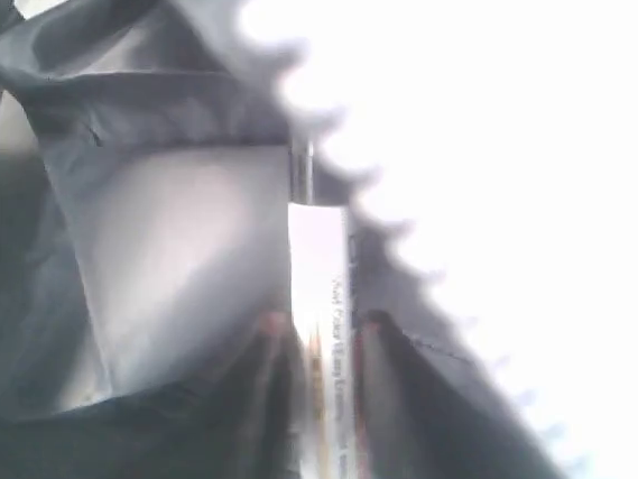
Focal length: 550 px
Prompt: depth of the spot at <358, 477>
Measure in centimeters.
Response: 10.1 centimeters or so.

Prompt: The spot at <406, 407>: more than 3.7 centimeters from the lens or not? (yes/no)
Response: yes

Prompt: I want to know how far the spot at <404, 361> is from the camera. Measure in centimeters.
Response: That's 9.4 centimeters.

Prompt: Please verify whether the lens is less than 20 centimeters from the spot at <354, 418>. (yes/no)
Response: yes

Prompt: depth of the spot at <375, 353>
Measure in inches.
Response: 3.8 inches or so.

